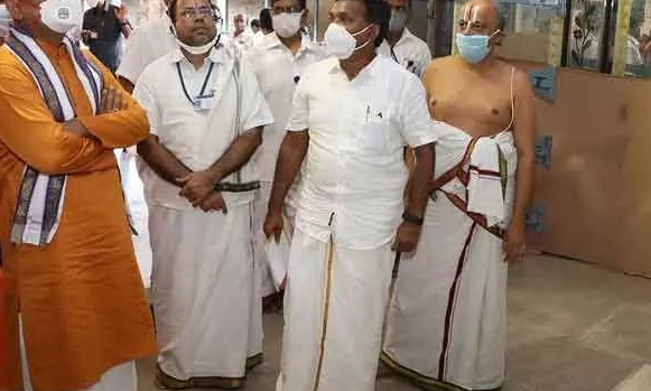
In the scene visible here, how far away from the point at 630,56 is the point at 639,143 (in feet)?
2.22

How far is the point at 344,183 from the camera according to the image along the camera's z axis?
291 cm

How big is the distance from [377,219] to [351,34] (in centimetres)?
71

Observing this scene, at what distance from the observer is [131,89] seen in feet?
14.2

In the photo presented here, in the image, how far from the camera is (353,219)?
2.93m

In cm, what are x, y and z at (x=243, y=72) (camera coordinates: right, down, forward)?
(-35, -53, 335)

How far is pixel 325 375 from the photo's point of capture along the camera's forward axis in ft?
10.1

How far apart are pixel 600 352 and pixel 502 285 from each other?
37.2 inches

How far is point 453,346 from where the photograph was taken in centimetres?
342

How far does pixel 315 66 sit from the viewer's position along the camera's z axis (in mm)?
3085

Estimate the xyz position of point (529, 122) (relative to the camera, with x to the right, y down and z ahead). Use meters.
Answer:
(0.89, -0.31, 3.28)

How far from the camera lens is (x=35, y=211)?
2.34 meters

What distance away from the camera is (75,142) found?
2308 mm

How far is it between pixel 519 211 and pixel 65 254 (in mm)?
1842

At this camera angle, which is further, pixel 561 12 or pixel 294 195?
pixel 561 12

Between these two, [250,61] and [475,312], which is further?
[250,61]

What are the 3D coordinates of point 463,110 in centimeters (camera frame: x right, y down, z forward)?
(60, -37, 331)

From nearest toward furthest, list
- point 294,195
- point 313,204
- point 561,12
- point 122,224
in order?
point 122,224
point 313,204
point 294,195
point 561,12

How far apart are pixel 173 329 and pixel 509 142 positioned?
65.1 inches

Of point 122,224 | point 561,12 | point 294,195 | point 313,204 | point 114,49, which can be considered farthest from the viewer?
point 114,49

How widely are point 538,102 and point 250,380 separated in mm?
2978

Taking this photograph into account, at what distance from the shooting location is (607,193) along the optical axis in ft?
16.9
